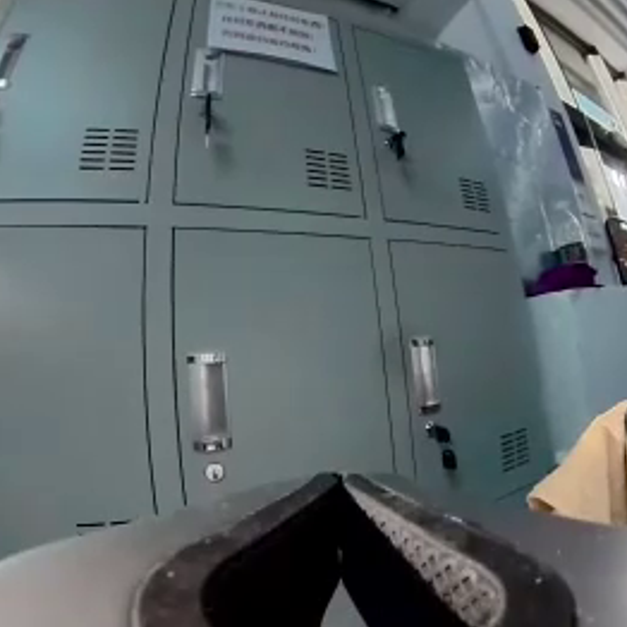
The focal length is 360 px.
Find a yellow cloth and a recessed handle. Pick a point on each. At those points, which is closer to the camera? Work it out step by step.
Yellow cloth: at (611, 477), depth: about 16.1 cm
Recessed handle: at (209, 367), depth: about 38.0 cm
Comparison: 16.1 < 38.0
Answer: yellow cloth
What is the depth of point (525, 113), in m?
0.876
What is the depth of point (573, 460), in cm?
18.3
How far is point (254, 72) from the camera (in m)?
0.484
